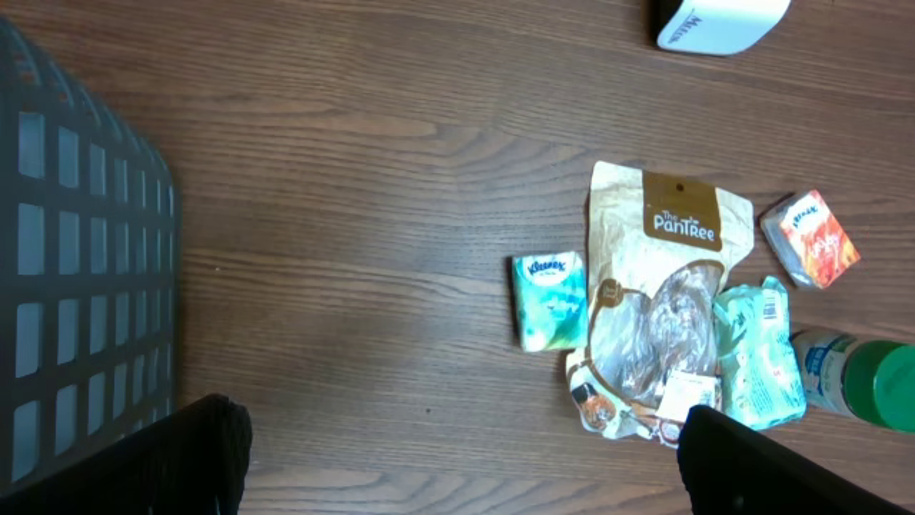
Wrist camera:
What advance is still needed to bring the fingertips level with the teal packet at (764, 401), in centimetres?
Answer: 22.4 centimetres
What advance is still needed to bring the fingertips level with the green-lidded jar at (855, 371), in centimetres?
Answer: 21.0 centimetres
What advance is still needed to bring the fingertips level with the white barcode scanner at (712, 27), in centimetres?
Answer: 35.6 centimetres
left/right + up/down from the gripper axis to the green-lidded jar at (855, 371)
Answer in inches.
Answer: right by 12.0 inches; down by 6.3 inches
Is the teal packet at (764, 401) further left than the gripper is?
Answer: no
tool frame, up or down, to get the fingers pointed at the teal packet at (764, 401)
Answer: down
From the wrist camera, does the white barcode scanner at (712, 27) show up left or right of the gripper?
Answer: right
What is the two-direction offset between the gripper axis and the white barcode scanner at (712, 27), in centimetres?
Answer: right by 20.9 centimetres; up by 7.6 centimetres
